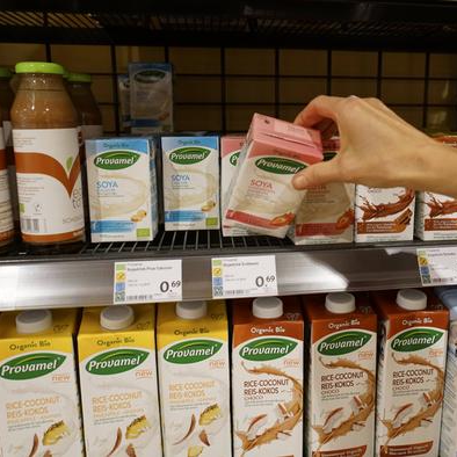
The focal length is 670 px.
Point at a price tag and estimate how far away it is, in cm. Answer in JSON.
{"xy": [147, 282], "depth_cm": 66.0}
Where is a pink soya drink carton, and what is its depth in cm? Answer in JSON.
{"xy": [270, 175], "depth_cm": 65.9}
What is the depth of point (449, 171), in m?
0.561
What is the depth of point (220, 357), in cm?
72.0
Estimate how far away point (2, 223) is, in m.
0.658
